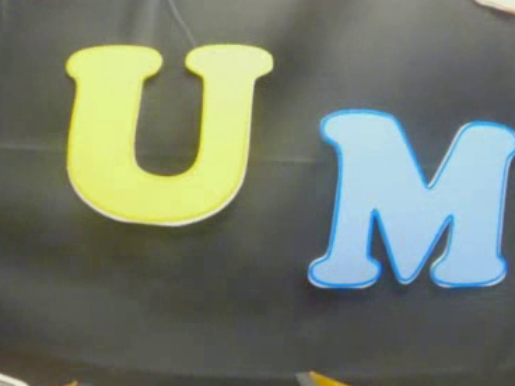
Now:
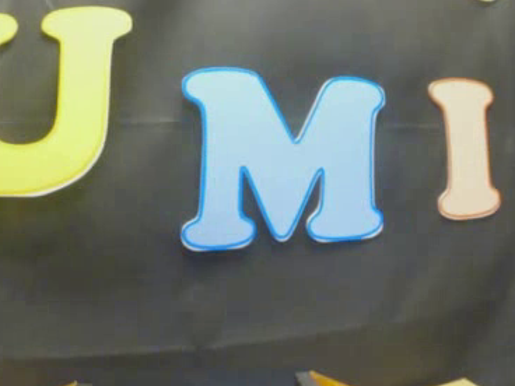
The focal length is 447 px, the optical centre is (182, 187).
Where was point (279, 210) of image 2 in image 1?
[405, 254]
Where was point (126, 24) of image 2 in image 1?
[268, 63]
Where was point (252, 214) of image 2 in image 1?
[379, 256]
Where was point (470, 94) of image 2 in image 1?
out of view
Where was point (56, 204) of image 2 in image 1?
[193, 235]
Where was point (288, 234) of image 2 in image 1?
[412, 277]
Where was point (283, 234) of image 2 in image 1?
[407, 277]
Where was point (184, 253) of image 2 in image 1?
[309, 289]
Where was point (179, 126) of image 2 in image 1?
[316, 167]
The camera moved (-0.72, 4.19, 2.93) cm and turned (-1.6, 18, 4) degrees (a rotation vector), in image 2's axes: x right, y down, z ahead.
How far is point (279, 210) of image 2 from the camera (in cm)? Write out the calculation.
Same point in image 1: (405, 254)
Lens distortion: too large to triangulate
Depth ≈ 70.7 cm
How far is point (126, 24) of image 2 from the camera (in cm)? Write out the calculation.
Same point in image 1: (268, 63)
Lens distortion: too large to triangulate
Depth ≈ 65.6 cm
